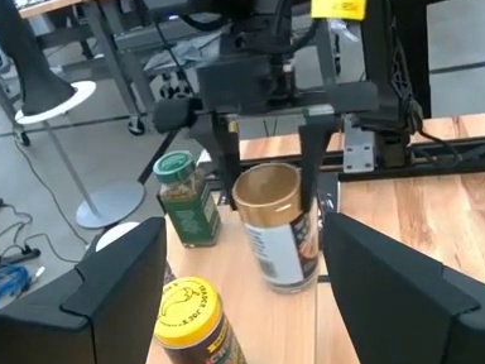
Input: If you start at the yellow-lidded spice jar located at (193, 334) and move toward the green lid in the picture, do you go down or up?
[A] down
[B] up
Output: B
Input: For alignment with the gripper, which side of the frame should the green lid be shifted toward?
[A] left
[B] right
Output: B
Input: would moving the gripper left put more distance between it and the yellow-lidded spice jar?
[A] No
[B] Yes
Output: A
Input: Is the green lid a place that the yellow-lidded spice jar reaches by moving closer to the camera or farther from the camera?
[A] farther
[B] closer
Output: A
